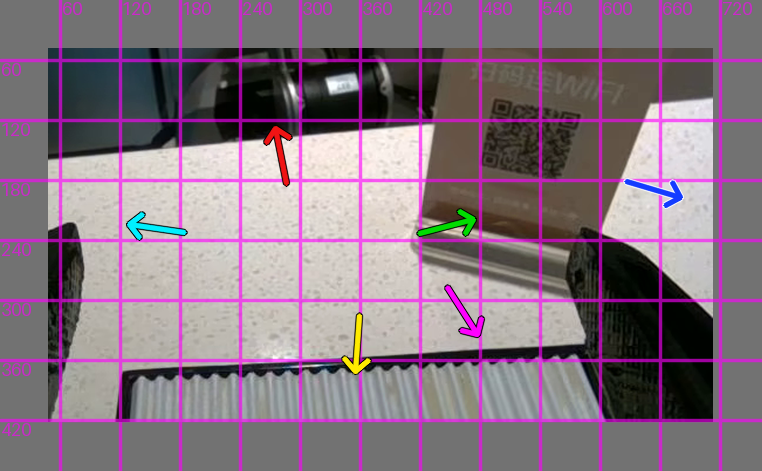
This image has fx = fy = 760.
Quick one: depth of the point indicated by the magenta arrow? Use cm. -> 42.2 cm.
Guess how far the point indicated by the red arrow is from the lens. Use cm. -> 151.7 cm.
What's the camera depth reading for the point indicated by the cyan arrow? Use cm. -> 46.1 cm.
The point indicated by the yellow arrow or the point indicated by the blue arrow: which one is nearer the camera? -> The point indicated by the yellow arrow.
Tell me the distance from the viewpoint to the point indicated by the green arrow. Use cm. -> 46.6 cm.
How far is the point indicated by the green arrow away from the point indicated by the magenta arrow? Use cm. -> 7.7 cm.
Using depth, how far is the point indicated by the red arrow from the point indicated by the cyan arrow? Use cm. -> 107.7 cm.
